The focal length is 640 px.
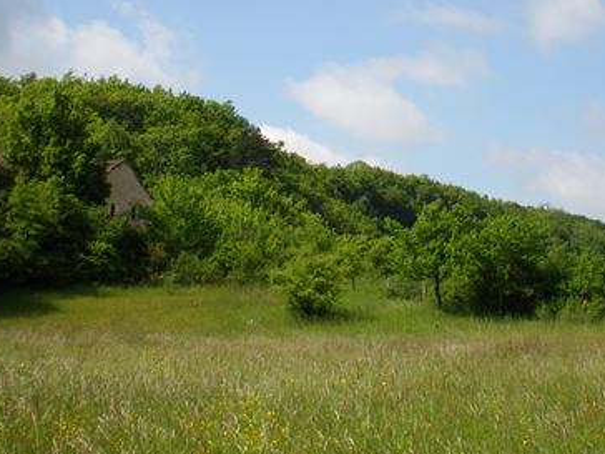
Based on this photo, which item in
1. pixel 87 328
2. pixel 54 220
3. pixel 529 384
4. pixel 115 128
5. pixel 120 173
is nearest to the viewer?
pixel 529 384

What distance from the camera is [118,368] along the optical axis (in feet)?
31.1

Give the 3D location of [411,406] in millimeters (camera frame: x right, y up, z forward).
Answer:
(1126, -1823, 6596)

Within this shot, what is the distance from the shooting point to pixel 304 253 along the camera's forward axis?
3356 centimetres

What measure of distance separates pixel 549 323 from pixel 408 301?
949 centimetres

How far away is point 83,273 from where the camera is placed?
40680mm

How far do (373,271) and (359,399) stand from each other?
41.5m

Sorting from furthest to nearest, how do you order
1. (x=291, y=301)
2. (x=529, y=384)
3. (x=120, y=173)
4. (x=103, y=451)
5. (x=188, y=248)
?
(x=120, y=173) > (x=188, y=248) > (x=291, y=301) > (x=529, y=384) > (x=103, y=451)

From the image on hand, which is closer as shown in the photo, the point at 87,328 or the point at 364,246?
the point at 87,328

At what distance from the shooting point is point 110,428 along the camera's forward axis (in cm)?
550

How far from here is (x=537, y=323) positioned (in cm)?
3026

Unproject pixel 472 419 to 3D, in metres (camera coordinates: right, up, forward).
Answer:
(1.62, -1.81, 6.05)

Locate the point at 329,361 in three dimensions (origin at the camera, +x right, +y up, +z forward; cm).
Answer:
(51, -231, 1125)

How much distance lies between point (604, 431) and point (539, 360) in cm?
590

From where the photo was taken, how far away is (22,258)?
36956 mm

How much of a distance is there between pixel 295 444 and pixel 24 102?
44.9 m

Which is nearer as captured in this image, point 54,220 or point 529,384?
point 529,384

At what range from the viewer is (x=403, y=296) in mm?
39410

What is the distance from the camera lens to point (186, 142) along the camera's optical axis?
267ft

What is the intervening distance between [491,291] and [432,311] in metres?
3.55

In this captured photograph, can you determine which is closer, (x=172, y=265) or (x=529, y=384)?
(x=529, y=384)

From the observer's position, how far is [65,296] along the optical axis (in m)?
36.5

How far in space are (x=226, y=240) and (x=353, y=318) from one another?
1613 cm
